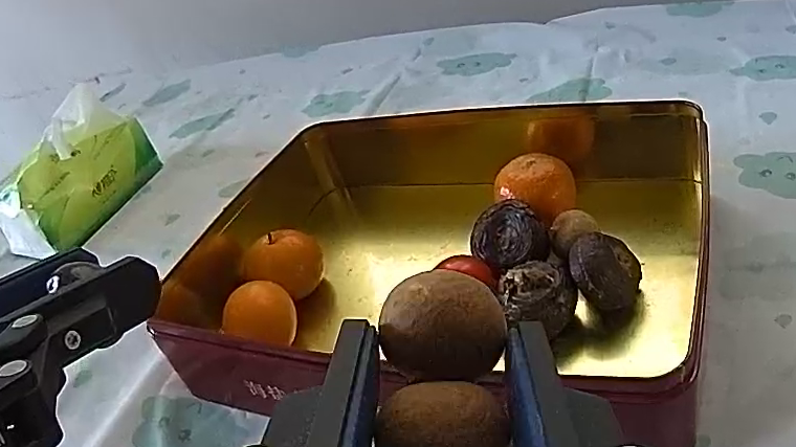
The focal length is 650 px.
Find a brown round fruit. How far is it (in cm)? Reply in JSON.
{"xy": [439, 321], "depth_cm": 11.7}
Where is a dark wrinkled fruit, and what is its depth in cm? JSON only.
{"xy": [508, 237], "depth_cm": 29.1}
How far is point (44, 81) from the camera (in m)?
1.164
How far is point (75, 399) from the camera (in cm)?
29.7
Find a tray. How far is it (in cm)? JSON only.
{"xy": [392, 194], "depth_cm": 39.2}
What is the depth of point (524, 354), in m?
0.110
